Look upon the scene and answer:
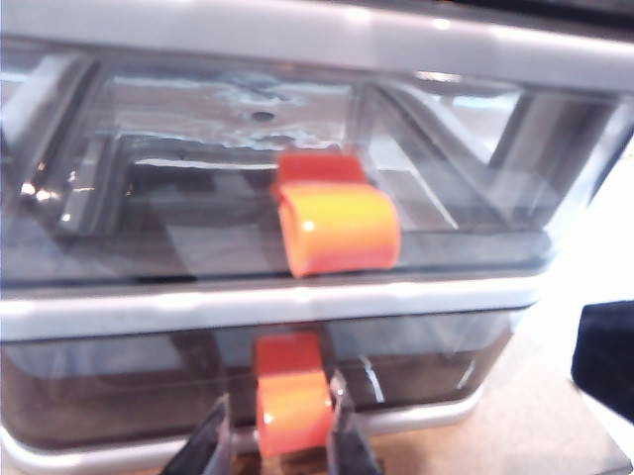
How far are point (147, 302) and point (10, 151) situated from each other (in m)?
0.041

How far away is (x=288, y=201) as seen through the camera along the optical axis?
91 millimetres

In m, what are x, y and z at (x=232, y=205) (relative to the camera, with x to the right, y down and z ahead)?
(-0.021, -0.008, 0.102)

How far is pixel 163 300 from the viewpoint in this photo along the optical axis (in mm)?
105

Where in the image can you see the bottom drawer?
[130,387]

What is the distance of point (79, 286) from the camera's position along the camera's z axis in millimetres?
106

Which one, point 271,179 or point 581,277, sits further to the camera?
point 581,277

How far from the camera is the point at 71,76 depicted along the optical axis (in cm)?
8.0

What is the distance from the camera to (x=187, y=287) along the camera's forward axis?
0.105 meters

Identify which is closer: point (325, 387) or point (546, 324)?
point (325, 387)

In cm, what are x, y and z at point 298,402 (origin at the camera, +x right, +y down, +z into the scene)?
(-0.6, 3.8, 10.6)

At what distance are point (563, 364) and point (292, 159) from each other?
0.261 meters

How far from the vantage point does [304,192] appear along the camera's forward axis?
0.091 metres

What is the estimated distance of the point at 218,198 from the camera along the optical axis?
4.02 inches

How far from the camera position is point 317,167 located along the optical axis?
95 mm

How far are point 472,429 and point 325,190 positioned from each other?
7.34 inches

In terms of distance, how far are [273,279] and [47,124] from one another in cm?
5.5
